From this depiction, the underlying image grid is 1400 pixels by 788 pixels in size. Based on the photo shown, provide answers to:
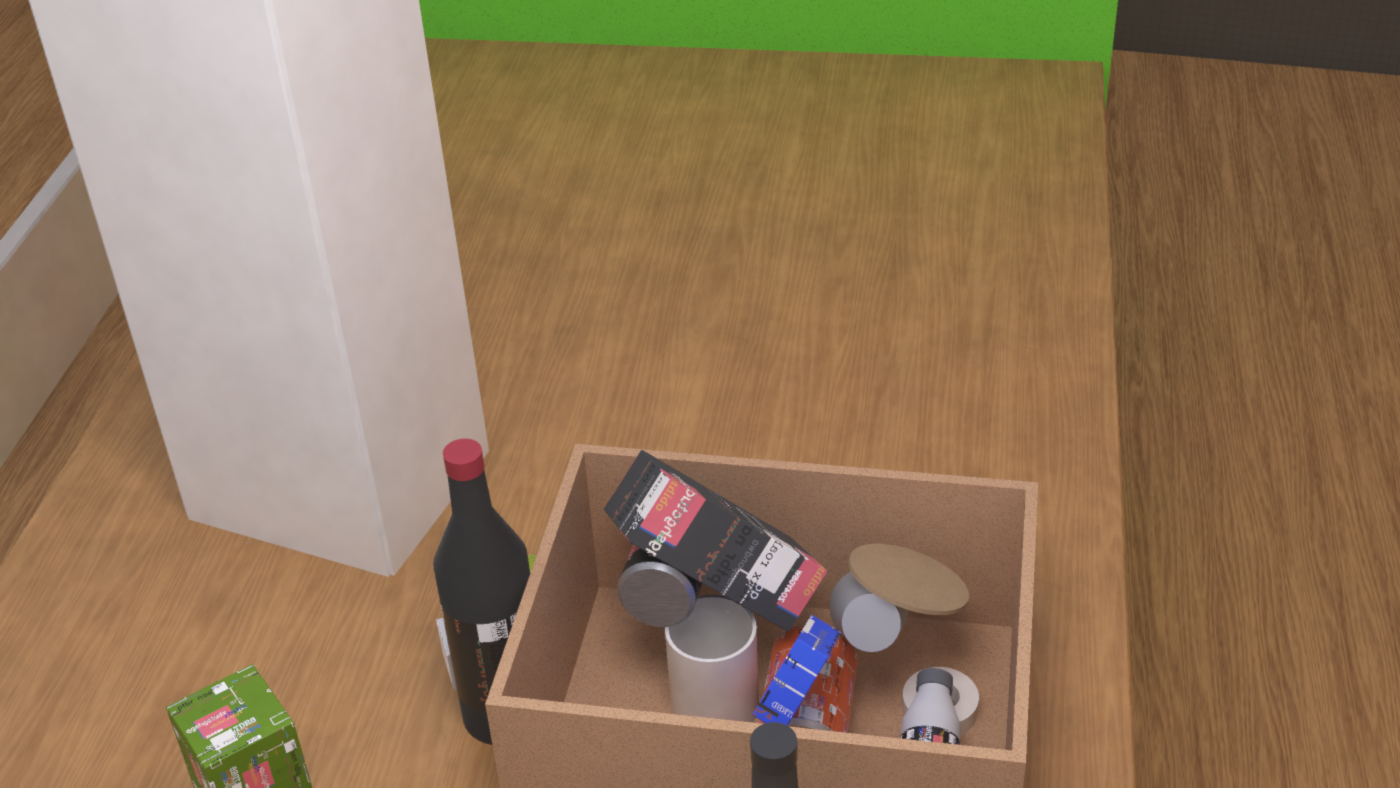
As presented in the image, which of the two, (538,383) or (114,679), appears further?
(538,383)

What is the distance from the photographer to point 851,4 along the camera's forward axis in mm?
2391

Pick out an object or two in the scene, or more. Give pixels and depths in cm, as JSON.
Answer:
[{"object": "box", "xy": [797, 672], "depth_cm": 136.1}, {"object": "mug", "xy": [714, 678], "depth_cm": 147.1}]

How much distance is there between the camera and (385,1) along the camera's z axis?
4.791ft

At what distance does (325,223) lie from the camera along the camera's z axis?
144.9cm

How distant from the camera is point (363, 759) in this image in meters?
1.524

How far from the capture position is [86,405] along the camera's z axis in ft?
9.636

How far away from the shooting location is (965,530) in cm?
154.1

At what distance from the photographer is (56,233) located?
115.95 inches

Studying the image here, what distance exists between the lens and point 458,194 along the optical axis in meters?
2.204

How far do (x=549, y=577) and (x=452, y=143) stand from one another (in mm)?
972

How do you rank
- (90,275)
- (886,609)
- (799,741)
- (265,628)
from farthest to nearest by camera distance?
(90,275), (265,628), (886,609), (799,741)

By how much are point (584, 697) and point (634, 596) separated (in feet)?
0.469

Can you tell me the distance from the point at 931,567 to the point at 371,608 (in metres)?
0.526

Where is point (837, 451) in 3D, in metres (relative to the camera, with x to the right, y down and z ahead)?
(0.139, 0.058, 1.804)

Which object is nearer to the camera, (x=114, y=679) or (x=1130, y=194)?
(x=114, y=679)

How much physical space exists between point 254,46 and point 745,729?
2.059 ft

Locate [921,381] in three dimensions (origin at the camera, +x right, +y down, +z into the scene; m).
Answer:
(0.233, -0.013, 1.885)
